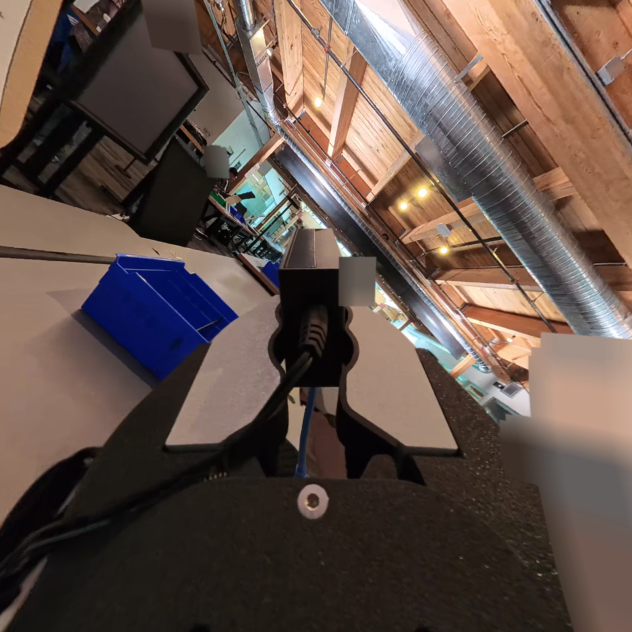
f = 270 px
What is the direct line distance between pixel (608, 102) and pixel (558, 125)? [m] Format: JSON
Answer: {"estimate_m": 0.26}
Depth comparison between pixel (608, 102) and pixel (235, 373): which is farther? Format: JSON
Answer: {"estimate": "pixel (608, 102)"}
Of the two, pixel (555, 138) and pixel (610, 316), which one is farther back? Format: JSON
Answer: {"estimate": "pixel (610, 316)"}
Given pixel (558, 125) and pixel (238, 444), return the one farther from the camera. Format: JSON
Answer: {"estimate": "pixel (558, 125)"}
